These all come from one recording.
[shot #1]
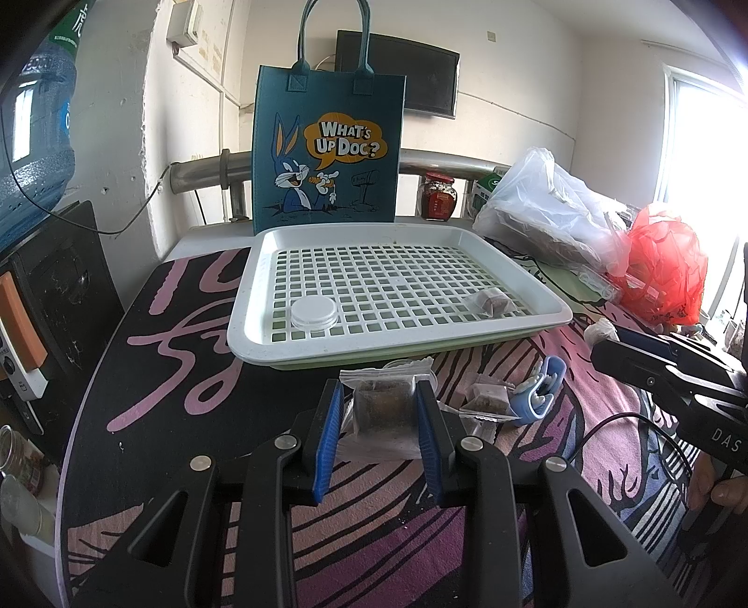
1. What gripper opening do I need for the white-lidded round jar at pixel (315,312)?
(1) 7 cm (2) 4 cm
2
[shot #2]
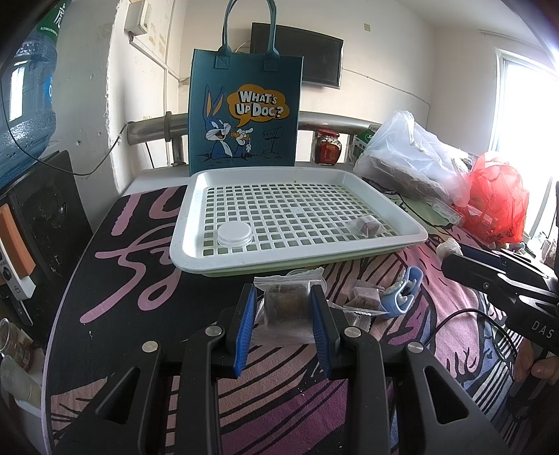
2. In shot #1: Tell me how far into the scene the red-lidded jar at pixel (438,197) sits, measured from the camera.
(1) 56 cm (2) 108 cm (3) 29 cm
1
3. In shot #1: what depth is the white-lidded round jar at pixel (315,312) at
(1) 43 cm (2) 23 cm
2
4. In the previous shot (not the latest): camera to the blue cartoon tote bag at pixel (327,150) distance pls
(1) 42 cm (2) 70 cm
1
